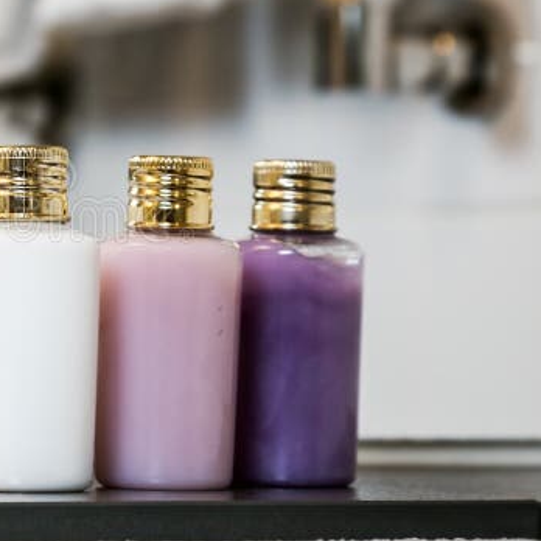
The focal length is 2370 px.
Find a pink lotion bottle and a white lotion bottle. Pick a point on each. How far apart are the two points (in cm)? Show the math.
Pink lotion bottle: pixel (167, 336), depth ≈ 65.5 cm
White lotion bottle: pixel (22, 330), depth ≈ 63.9 cm
Difference across the image ≈ 4.1 cm
Depth difference = 65.5 − 63.9 = 1.6 cm
Straight-line distance = √(difference across the image² + depth difference²) = √(4.1² + 1.6²) = 4.4 cm
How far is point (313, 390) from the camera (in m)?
0.679
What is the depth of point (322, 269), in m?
0.677
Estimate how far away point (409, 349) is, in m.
0.860
